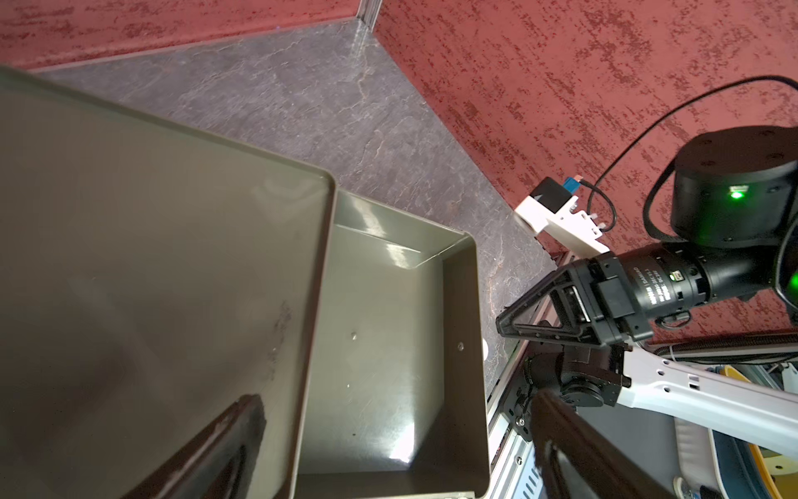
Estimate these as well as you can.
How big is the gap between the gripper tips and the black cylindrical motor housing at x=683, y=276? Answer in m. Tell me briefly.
0.258m.
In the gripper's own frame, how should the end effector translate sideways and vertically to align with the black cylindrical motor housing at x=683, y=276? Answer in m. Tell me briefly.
Move the gripper 0.224m to the right and 0.029m down.
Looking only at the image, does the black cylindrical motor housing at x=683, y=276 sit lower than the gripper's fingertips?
No.
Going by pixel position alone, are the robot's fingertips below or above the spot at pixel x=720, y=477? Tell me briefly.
The robot's fingertips appear above the spot at pixel x=720, y=477 in the image.
